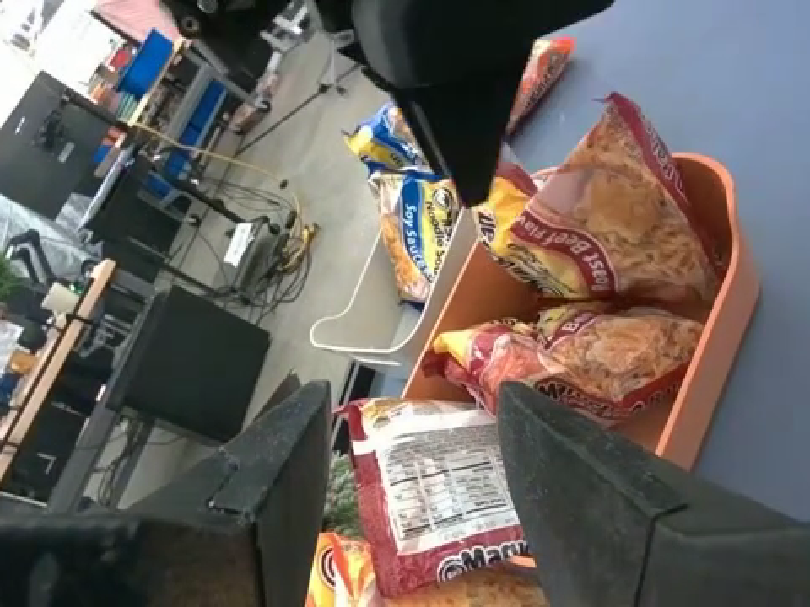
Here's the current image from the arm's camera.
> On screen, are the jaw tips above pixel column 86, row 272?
No.
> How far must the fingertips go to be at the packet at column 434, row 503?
About 15.6 cm.
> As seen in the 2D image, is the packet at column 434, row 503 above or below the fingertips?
Below.
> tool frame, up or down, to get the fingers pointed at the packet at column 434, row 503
Down.
